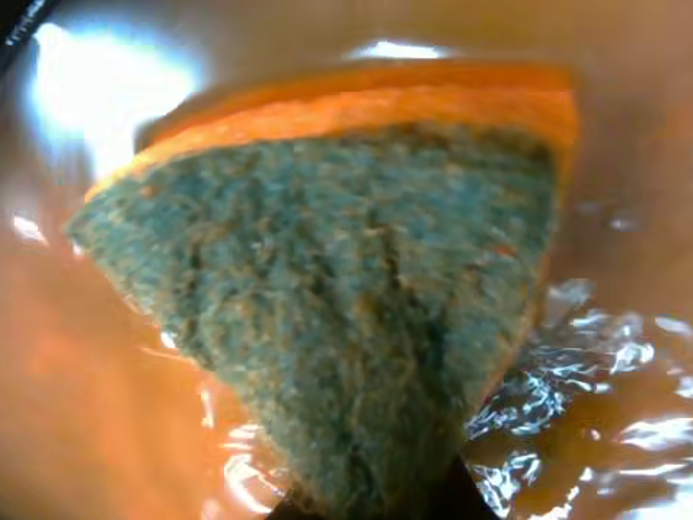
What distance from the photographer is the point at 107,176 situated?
0.269 feet

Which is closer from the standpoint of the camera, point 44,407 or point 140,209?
point 140,209

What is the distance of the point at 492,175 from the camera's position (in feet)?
0.233

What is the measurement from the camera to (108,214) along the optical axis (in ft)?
0.274

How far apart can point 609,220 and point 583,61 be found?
26 millimetres

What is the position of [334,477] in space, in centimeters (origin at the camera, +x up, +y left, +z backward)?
(-3.0, 0.2, -6.5)

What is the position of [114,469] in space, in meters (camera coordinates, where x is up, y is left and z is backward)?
(-0.047, 0.052, -0.110)

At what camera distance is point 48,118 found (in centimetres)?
7.9

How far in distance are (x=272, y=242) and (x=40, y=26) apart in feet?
0.150

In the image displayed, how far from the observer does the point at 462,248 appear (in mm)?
74

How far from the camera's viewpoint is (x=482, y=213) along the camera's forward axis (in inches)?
2.86

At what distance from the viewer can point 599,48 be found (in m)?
0.064

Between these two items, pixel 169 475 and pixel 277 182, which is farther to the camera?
pixel 169 475

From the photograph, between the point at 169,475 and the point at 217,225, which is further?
the point at 169,475

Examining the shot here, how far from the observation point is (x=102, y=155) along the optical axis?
81 millimetres

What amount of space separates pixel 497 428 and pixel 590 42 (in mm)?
69

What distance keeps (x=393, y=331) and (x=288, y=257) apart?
21 mm

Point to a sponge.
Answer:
(357, 276)
